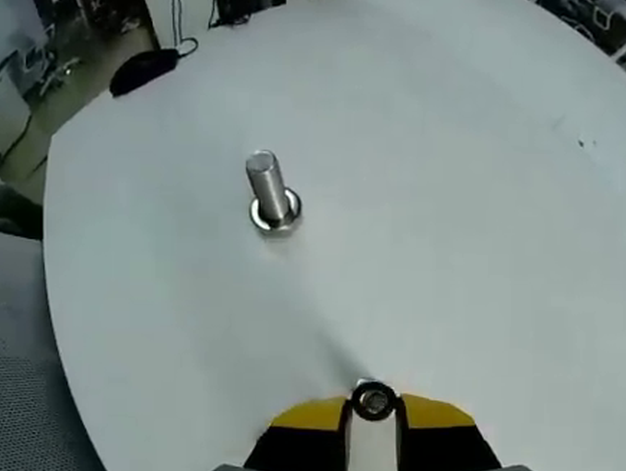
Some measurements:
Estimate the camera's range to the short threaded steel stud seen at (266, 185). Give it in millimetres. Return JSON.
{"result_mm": 174}

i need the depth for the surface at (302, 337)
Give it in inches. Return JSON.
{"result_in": 7.3}

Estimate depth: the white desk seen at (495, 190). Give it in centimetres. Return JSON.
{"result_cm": 22.3}

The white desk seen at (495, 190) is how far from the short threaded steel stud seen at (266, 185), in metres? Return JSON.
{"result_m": 0.187}

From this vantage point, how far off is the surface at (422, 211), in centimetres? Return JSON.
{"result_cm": 21.8}

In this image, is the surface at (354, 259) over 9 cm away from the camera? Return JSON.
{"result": true}

